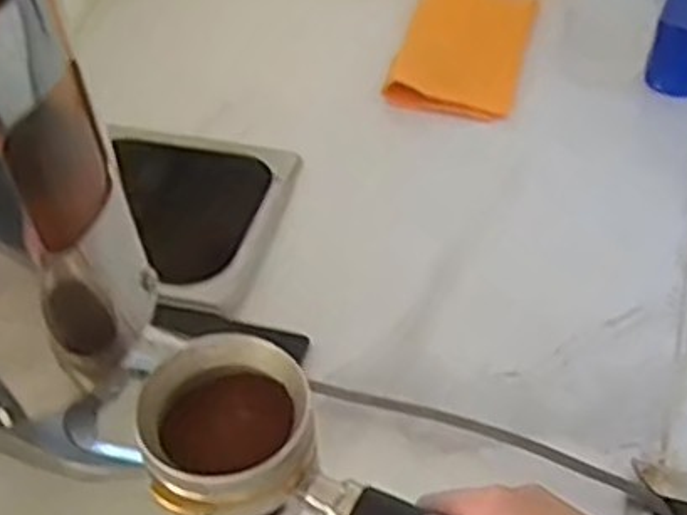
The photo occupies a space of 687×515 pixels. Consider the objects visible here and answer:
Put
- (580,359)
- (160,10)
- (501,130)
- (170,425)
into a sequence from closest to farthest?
(170,425) < (580,359) < (501,130) < (160,10)

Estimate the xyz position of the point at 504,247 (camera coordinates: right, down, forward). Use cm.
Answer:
(10.8, -0.6, 62.6)

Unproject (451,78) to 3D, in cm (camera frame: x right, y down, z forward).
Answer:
(7.9, -12.9, 69.5)

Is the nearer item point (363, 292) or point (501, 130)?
point (363, 292)

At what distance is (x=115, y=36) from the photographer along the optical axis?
0.89 m

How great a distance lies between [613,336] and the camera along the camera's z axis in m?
0.56

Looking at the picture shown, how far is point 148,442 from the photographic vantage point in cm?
37.3

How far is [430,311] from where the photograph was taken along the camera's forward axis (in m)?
0.59

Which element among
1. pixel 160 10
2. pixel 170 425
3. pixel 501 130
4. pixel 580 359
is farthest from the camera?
pixel 160 10

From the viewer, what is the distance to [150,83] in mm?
912

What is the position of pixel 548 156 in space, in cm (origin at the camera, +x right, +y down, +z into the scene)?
(14.9, -7.2, 67.8)

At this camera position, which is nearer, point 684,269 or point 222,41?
point 684,269

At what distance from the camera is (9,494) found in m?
0.46

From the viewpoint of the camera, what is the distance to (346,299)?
1.945 feet

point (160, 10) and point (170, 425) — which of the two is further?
point (160, 10)

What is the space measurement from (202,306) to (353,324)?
0.09 m

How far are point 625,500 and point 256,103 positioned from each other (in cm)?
43.1

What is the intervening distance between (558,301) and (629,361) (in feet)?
0.22

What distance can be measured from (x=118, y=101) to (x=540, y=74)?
0.41 meters

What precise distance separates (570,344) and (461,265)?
92 mm

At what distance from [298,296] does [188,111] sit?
39.5cm

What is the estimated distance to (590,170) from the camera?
66.5 cm

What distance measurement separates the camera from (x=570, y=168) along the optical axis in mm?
670
